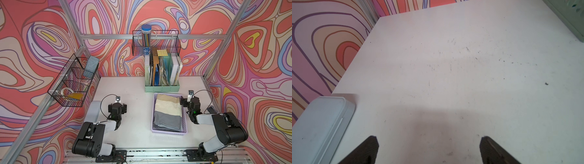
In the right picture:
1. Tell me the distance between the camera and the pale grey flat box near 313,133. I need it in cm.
17.8cm
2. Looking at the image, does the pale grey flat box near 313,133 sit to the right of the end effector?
No
